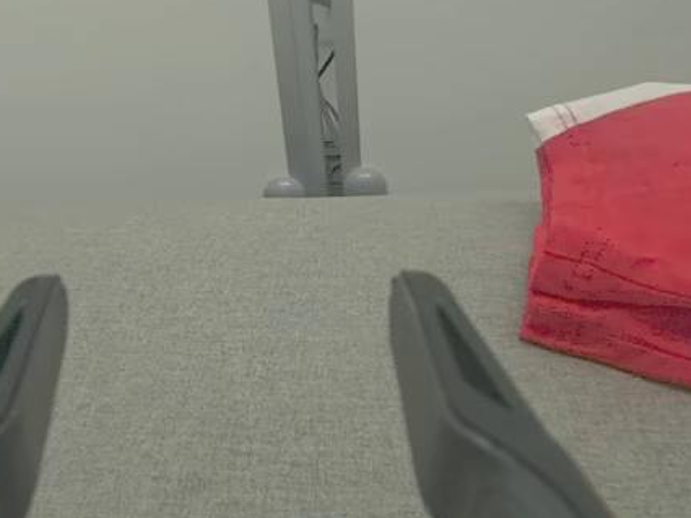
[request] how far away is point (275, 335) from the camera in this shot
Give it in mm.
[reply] 318 millimetres
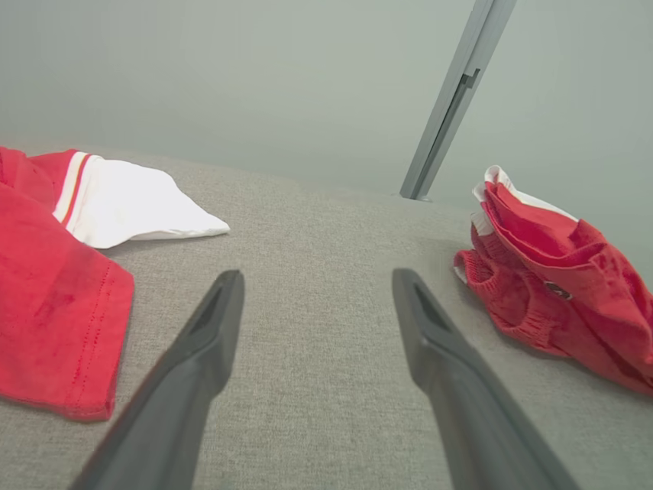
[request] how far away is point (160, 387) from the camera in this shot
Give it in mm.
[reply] 70 millimetres
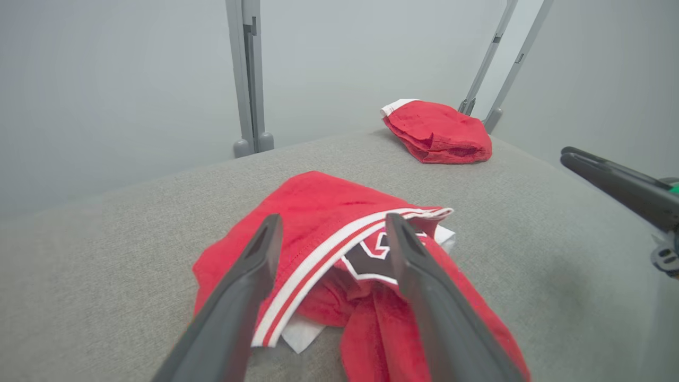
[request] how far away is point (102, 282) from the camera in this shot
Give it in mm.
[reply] 207 millimetres
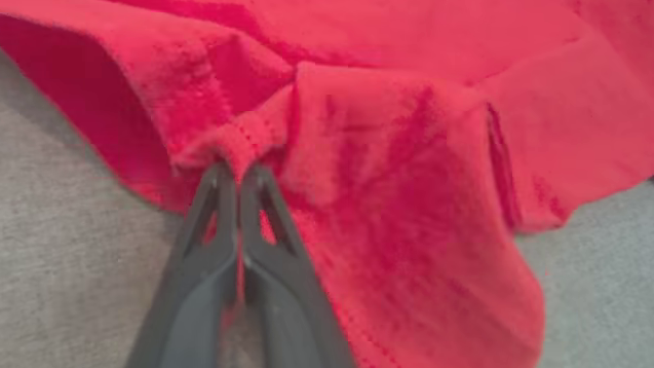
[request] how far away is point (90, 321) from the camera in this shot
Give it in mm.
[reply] 128 millimetres
